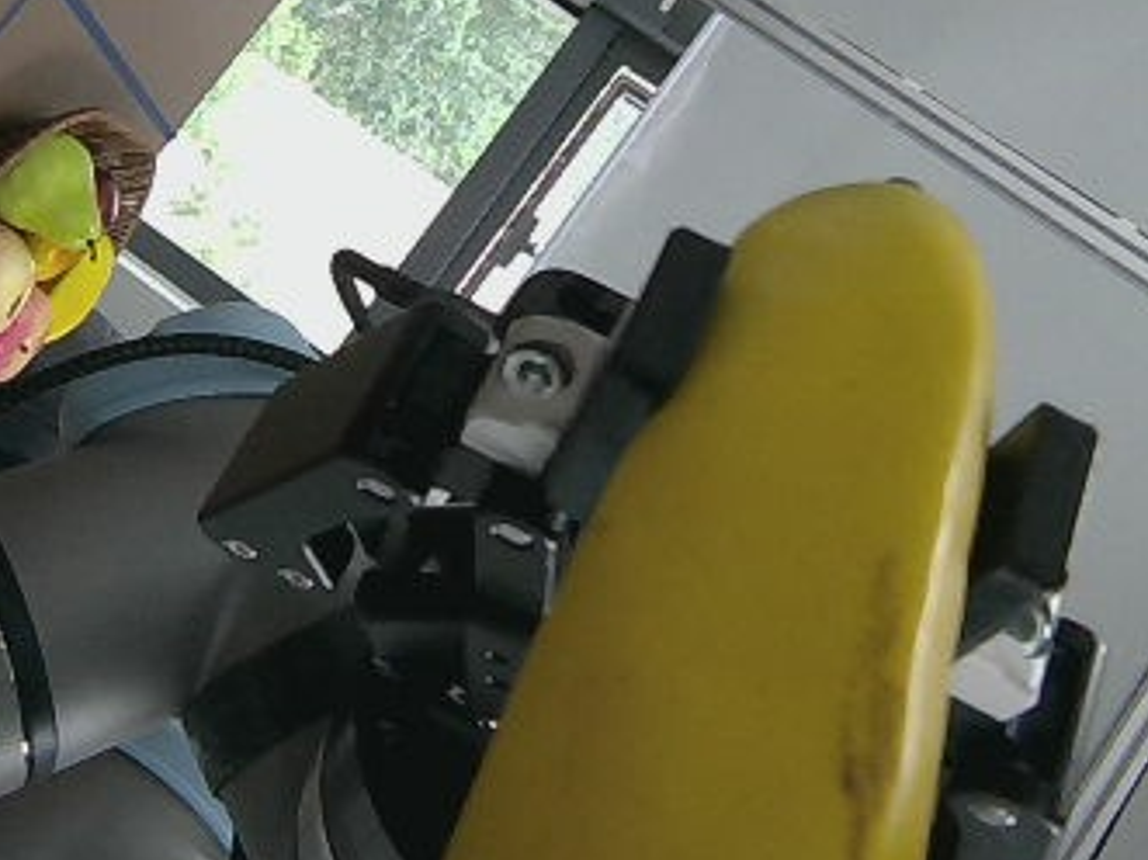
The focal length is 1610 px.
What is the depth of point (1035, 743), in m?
0.224
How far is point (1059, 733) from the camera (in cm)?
22.6
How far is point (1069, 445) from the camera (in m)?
0.210
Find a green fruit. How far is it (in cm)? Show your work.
Location: (43, 195)
Opposite edges: (17, 160), (99, 234)
Span in the image = sqrt((99 - 17)^2 + (234 - 160)^2) = 110 px
Physical span: about 7.5 cm
Distance from the camera = focal length * physical span / span in the image = 1610 * 7.5 / 110 = 109.8 cm
